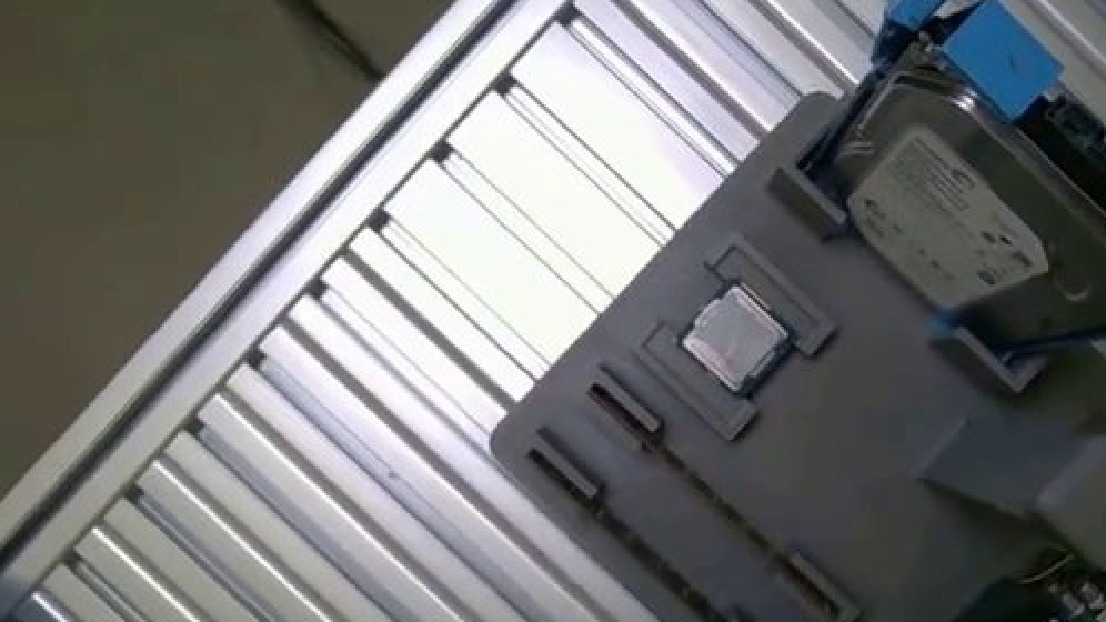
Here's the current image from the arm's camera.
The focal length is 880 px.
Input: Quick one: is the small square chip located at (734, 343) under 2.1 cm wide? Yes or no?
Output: No.
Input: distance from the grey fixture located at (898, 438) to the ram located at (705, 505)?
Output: 8.5 cm.
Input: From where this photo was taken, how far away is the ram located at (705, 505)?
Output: 36.7 cm.
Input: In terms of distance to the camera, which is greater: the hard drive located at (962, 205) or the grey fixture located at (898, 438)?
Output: The grey fixture.
